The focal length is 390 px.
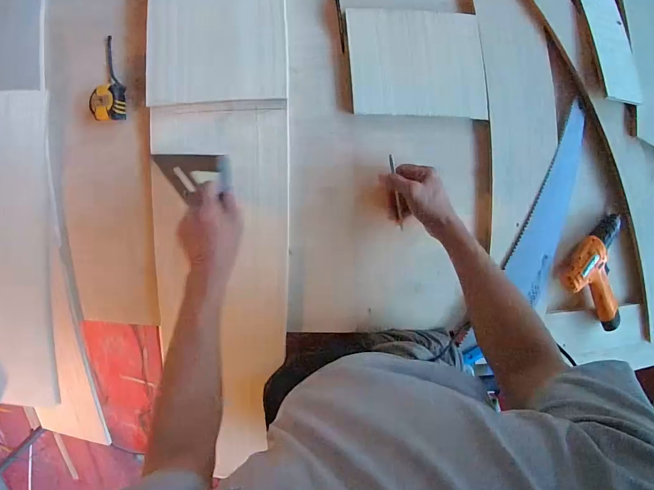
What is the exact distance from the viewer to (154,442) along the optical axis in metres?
0.394

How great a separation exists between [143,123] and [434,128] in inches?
20.49

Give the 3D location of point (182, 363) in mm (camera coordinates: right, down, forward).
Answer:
(-181, 154, 455)

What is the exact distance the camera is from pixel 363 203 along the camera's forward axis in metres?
0.665

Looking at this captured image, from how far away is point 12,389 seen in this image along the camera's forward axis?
0.650m

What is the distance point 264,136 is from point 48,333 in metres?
0.652

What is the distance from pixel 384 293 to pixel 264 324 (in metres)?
0.231

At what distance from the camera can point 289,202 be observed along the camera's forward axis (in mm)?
670

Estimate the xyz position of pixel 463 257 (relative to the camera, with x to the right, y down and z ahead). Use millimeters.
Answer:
(207, 17, 556)

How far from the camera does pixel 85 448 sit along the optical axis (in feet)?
5.873

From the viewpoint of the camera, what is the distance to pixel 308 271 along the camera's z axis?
703mm

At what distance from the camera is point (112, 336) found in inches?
64.55

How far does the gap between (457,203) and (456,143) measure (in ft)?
0.340

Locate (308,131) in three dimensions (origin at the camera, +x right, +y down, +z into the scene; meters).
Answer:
(-0.027, -0.193, 0.642)

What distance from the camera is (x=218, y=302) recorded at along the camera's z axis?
0.518 m

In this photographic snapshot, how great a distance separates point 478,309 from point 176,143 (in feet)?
1.835

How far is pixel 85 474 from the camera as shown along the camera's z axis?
1.837 m
